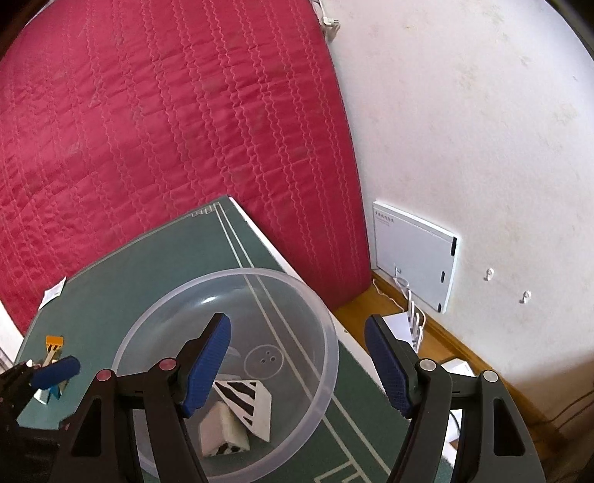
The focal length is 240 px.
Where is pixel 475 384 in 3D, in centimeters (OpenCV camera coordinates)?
(6.6, 5.1, 5.6)

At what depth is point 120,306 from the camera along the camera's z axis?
313 mm

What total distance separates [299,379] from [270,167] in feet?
2.24

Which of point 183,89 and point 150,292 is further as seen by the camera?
point 183,89

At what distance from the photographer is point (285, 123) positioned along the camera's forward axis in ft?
2.34

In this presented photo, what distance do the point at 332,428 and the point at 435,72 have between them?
0.71 metres

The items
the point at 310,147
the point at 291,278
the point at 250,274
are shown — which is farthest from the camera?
the point at 310,147

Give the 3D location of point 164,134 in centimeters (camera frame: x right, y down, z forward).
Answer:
(-38.9, -32.2, 56.8)

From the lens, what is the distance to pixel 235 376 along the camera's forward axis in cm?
17.7

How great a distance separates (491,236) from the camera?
46.9 cm

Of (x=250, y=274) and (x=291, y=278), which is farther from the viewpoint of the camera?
(x=250, y=274)

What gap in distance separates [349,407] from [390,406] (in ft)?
0.10

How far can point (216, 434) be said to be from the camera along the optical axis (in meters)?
0.11

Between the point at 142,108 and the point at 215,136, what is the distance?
0.851 feet

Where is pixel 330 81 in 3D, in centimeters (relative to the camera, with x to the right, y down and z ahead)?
(12.1, -58.6, 71.4)

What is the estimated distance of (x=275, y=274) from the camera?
9.49 inches

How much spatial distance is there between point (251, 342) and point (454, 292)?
745mm

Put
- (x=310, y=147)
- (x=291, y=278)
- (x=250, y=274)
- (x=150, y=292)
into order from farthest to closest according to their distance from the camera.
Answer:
(x=310, y=147), (x=150, y=292), (x=250, y=274), (x=291, y=278)

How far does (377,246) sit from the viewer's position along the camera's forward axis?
3.294 ft

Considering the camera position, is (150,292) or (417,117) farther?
(417,117)

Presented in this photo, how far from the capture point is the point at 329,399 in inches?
4.77

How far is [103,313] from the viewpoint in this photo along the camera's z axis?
0.30 metres

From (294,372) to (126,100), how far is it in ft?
2.61
